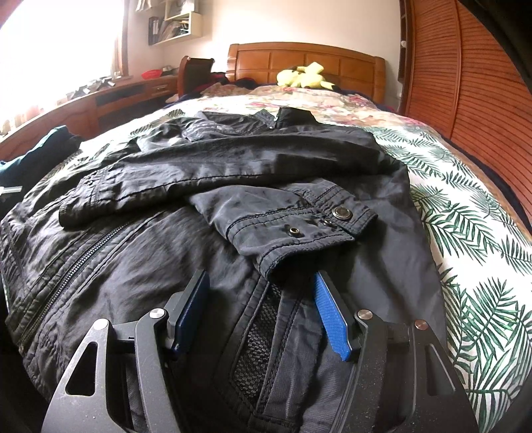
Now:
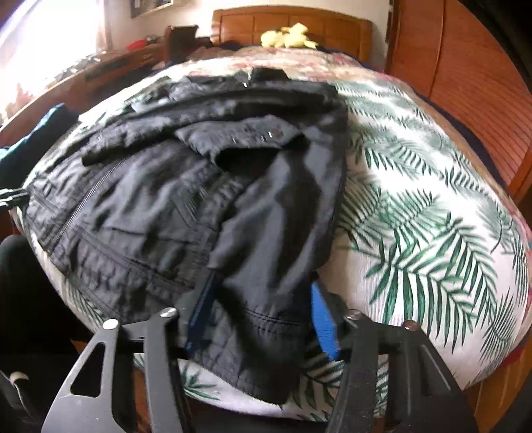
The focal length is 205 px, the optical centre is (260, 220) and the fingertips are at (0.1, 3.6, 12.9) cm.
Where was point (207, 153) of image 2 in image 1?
[252, 255]
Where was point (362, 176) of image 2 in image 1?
[442, 274]
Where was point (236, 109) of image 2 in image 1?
[277, 165]
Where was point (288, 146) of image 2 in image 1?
[361, 237]
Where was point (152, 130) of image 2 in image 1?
[155, 187]
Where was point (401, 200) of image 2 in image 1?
[478, 299]
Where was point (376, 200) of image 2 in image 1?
[460, 308]
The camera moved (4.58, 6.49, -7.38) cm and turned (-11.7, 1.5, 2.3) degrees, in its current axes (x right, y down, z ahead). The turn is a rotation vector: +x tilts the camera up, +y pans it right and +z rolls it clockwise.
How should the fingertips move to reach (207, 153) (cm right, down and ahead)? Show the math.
In image 1: (252, 255)
Lens distortion: too large to triangulate
Depth ~ 20.1 cm
Right of the camera ~ -5.5 cm
Down from the camera ~ -7.1 cm
Offset = (right, down, depth) - fingertips = (-5.5, -7.1, 20.1) - (0.1, 3.6, 12.9) = (-5.6, -10.7, 7.2) cm
Between the fingers? no
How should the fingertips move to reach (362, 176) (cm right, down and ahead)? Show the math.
In image 1: (442, 274)
Lens distortion: too large to triangulate
Depth ~ 21.5 cm
Right of the camera ~ 12.0 cm
Down from the camera ~ -5.2 cm
Offset = (right, down, depth) - fingertips = (12.0, -5.2, 21.5) - (0.1, 3.6, 12.9) = (11.9, -8.8, 8.6) cm
Between the fingers? no
